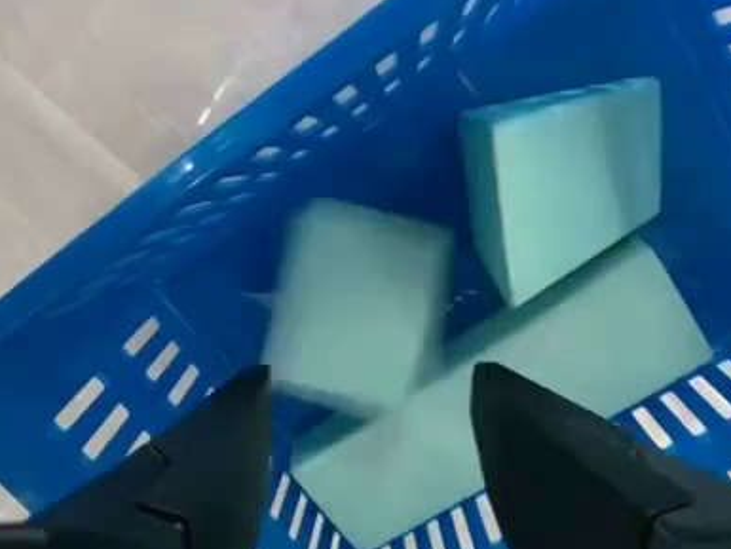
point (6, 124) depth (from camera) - 13.8 centimetres
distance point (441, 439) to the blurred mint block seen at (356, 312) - 3.7 centimetres
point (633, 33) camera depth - 13.2 centimetres
